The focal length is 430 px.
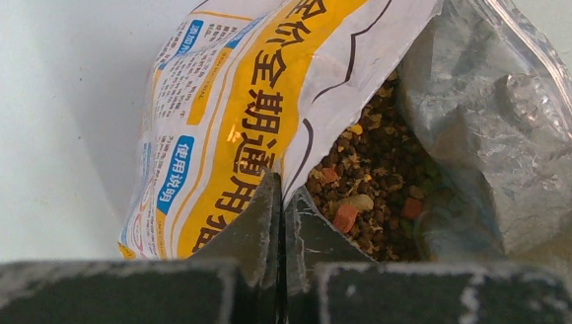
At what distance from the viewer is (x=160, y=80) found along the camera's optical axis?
224mm

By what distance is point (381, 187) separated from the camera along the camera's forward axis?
285mm

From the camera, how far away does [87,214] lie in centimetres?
42.5

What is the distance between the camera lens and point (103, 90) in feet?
1.385

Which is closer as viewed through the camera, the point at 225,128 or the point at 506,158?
the point at 225,128

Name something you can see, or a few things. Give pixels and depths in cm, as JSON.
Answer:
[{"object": "glossy white-orange-pink bag", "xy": [264, 94], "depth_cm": 16.0}]

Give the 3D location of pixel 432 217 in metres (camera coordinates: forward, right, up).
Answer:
(0.276, 0.095, -0.036)

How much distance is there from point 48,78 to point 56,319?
0.462 meters

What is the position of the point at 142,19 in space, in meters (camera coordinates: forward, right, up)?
(0.418, -0.144, 0.143)

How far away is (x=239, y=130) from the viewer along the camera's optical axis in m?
0.164

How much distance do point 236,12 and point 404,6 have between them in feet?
0.362

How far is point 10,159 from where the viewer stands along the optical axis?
0.430m

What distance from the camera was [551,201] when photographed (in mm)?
195

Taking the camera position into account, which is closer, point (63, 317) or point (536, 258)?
point (63, 317)

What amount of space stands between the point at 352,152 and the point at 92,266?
10.12 inches

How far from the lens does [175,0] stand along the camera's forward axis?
0.415 metres

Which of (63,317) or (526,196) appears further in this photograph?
(526,196)

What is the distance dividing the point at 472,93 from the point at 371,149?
9.6 cm
